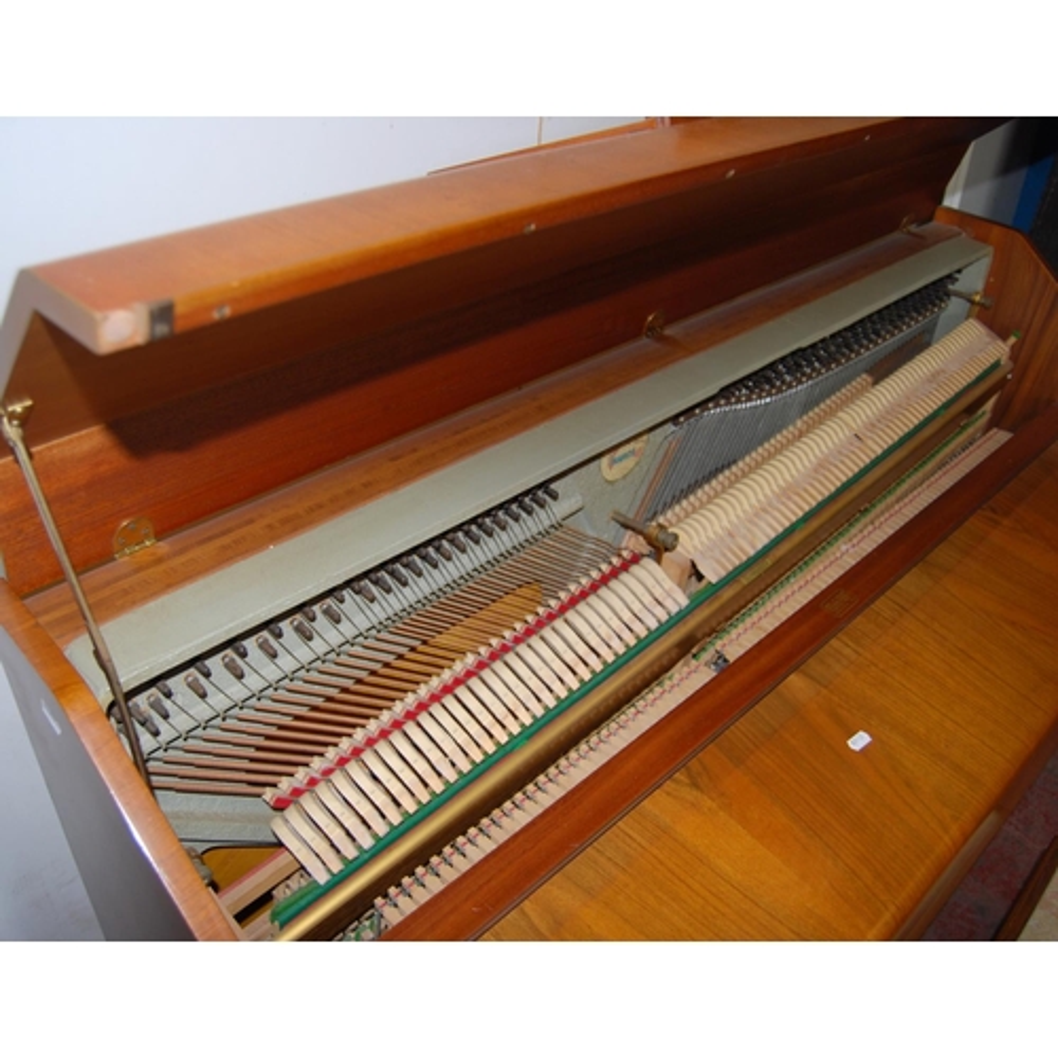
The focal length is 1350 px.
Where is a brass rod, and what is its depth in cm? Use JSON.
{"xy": [618, 688], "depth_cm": 153.4}
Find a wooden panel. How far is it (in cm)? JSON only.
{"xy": [428, 447], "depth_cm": 156.7}
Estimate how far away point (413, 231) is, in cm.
113.6
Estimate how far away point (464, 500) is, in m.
1.504
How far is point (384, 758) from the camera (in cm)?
143.1
